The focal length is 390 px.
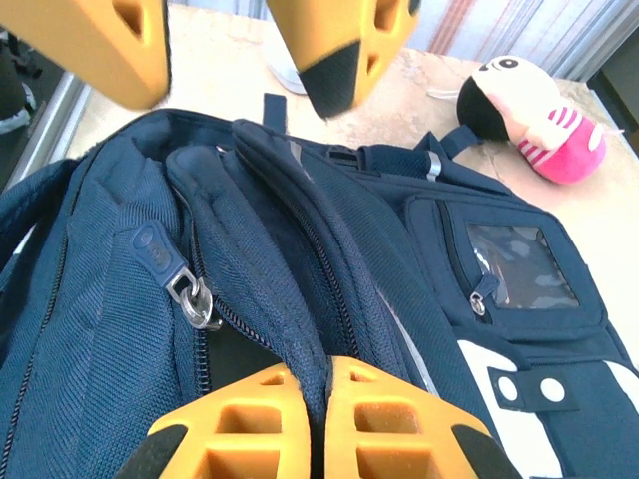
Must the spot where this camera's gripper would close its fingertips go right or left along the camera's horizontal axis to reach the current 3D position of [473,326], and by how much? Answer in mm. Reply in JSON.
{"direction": "right", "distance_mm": 106}

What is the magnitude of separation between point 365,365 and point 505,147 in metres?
0.496

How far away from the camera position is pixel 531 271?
12.27 inches

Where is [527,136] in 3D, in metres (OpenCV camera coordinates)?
(0.242, -0.116, 0.448)

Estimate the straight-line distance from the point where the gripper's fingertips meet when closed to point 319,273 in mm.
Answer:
32

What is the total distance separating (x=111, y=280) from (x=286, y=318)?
68 millimetres

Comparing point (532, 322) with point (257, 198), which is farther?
point (532, 322)

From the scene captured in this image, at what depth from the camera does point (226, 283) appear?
4.00 inches

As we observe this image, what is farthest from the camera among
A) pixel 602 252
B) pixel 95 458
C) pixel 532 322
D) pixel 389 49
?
pixel 602 252

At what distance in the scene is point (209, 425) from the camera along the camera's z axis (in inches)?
2.47

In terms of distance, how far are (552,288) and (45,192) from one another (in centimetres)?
34.3

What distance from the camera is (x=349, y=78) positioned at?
113 millimetres

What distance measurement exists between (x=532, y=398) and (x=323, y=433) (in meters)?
0.232

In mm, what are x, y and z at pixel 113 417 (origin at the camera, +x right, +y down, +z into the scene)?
(-52, 46, 99)

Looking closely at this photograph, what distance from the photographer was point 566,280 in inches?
12.26

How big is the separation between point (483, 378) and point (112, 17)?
25.4 centimetres

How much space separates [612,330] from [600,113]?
0.459 metres

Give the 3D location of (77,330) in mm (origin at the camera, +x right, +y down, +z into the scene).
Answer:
(-73, 29, 119)

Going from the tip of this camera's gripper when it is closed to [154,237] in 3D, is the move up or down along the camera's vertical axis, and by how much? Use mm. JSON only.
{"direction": "up", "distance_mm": 34}

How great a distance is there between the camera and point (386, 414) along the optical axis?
7.2cm

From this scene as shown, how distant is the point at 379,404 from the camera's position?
7.1cm

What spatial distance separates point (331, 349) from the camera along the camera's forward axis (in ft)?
0.342

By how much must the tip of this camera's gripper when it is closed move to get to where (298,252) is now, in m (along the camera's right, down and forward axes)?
(-0.007, -0.029, 0.029)

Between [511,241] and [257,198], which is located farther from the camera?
[511,241]

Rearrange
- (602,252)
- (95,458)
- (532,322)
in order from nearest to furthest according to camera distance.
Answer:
1. (95,458)
2. (532,322)
3. (602,252)

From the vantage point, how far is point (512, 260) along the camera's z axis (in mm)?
313

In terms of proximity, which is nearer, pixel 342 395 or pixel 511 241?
pixel 342 395
